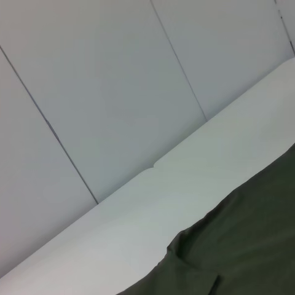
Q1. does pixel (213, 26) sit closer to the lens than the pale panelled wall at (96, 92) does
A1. no

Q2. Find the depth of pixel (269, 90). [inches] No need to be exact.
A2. approximately 39 inches

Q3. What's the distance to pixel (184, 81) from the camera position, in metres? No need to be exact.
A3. approximately 1.00 metres

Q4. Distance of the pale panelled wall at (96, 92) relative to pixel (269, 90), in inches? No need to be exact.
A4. approximately 18 inches

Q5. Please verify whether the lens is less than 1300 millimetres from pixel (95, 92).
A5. yes

